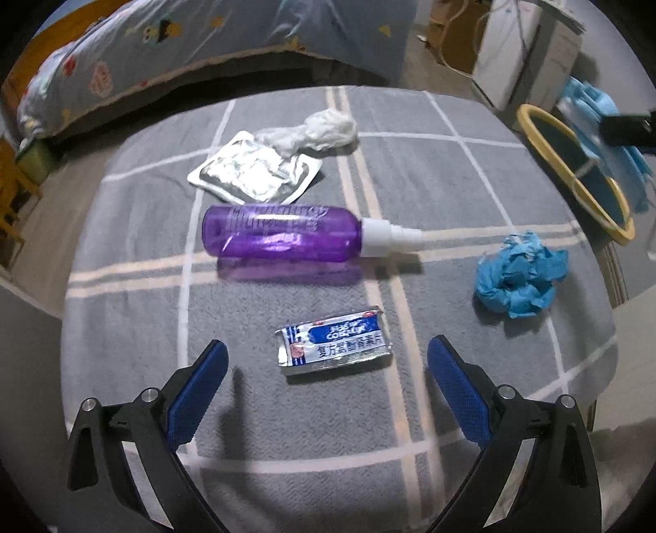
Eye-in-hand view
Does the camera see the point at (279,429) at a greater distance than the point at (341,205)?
no
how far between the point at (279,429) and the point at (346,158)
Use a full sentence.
The Euclidean distance from the point at (279,429) to the point at (346,158) measures 19.7cm.
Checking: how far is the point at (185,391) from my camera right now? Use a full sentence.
In camera coordinates, the point at (185,391) has a depth of 7.0cm.
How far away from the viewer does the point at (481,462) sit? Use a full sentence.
Relative to the camera, the point at (481,462) sits at a depth of 4.0cm.
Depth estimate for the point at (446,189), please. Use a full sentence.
The distance between the lens and the point at (446,189) is 18.1cm.
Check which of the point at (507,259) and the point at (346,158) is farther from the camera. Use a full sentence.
Of the point at (507,259) and the point at (346,158), the more remote from the camera is the point at (346,158).
